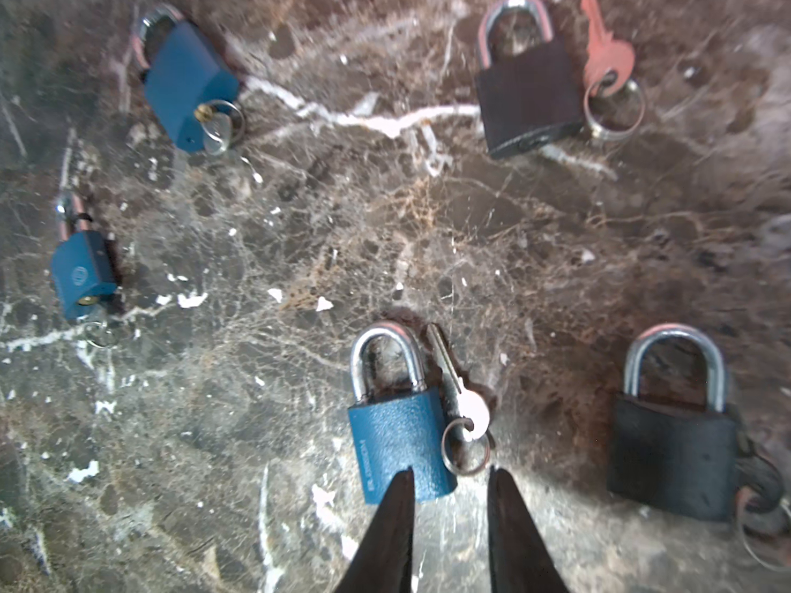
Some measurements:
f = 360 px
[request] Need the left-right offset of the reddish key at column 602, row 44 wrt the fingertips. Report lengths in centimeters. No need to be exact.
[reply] 5 centimeters to the right
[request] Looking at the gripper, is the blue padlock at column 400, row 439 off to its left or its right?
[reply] left
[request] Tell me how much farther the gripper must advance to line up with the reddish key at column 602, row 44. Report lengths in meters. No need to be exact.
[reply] 0.08 meters
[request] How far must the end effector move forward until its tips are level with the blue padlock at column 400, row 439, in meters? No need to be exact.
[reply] 0.03 meters
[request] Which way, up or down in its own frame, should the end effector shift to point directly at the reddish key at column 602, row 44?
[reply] up
